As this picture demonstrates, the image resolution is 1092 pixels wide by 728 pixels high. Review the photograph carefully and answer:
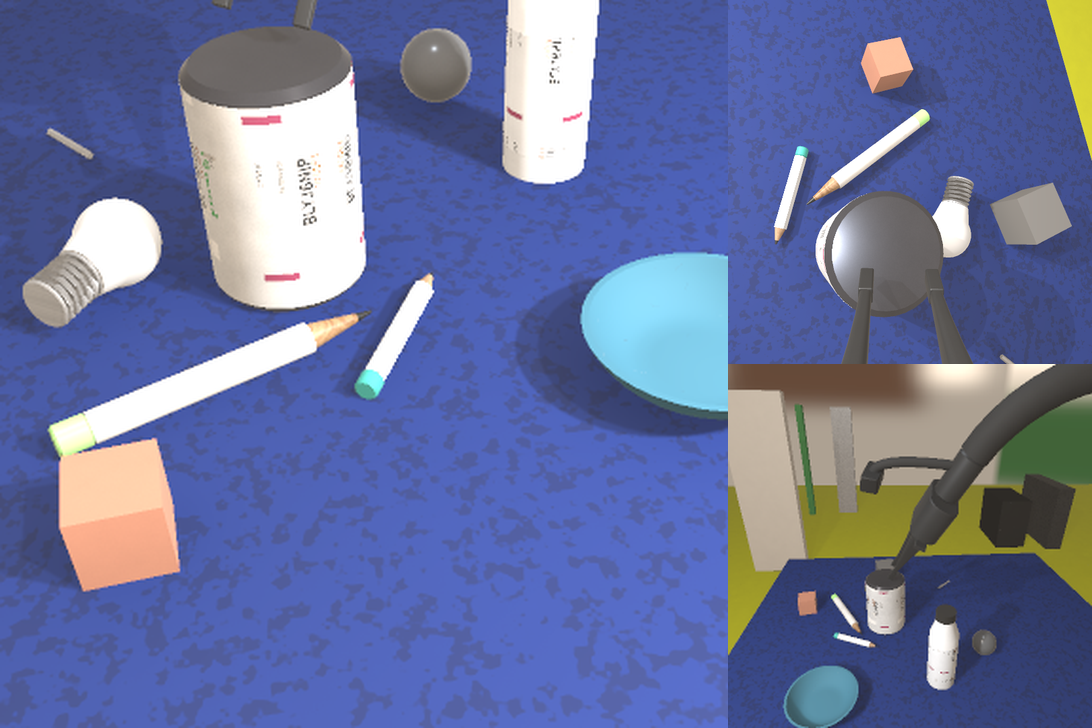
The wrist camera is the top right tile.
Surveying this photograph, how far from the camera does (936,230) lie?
0.201 metres

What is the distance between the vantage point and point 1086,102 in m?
1.516

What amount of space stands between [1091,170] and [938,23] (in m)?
0.250

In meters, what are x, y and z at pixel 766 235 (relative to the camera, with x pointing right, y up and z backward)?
(-0.123, -0.046, -0.266)

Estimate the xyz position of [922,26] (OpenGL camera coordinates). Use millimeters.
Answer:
(13, 172, -357)

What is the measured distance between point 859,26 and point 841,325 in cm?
29.3

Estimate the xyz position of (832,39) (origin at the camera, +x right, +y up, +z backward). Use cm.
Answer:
(-7.9, 14.4, -31.8)

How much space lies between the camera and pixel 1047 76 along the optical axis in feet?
1.321

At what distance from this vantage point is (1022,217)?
30.4 cm

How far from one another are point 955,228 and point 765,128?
19.2 centimetres

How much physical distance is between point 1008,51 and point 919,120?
16.0 centimetres

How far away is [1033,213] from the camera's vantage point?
305 mm

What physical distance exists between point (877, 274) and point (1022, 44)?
346 mm

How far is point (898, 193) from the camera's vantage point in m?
0.199

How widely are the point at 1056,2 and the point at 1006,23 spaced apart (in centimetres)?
146.6

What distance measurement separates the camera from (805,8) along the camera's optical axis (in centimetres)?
31.5

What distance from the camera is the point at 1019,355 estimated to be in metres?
0.324

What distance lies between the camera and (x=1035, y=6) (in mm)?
418
